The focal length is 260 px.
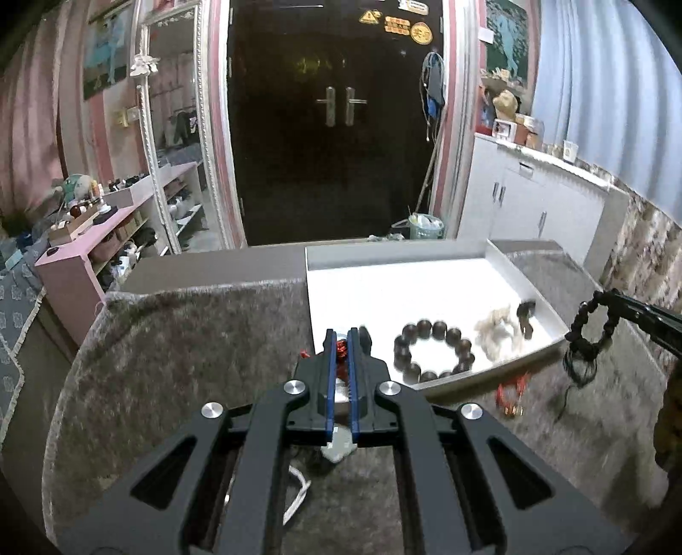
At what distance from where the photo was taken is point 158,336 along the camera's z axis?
27.3 centimetres

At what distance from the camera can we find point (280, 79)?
129.8 centimetres

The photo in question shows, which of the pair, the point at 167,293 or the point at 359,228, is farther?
the point at 359,228

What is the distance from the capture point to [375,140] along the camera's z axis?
1621 millimetres

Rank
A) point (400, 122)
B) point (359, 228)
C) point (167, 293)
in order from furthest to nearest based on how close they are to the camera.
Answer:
point (359, 228)
point (400, 122)
point (167, 293)

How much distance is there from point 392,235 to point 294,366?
184.7 cm

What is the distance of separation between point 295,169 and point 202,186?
0.917 meters

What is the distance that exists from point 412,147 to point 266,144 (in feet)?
3.314

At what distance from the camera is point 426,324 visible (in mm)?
291

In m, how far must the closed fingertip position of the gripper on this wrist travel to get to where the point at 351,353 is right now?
0.029

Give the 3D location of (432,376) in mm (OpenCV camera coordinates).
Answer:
(91, 104, 238)

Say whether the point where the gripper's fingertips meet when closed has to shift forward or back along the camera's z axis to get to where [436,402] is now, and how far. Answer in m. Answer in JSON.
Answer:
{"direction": "forward", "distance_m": 0.095}

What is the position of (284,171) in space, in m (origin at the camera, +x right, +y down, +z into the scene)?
(-0.378, -0.682, 1.677)

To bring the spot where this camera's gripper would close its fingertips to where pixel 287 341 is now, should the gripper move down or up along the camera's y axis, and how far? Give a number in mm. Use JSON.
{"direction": "down", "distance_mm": 44}

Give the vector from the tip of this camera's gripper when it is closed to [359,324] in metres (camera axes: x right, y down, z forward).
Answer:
(0.022, 0.028, 0.181)

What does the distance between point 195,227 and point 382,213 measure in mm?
1571

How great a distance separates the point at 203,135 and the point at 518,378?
5.105 feet

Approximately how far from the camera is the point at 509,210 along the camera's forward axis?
1.191m

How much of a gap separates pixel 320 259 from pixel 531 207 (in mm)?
1190

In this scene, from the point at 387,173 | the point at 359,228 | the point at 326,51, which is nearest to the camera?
the point at 326,51

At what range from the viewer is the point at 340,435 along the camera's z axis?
0.196 meters

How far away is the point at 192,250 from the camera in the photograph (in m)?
1.836

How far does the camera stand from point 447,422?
0.220 ft

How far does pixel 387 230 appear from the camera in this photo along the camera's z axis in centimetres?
205.2

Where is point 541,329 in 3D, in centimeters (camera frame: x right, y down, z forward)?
(29.2, 8.3, 29.5)

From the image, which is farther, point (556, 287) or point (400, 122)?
point (400, 122)
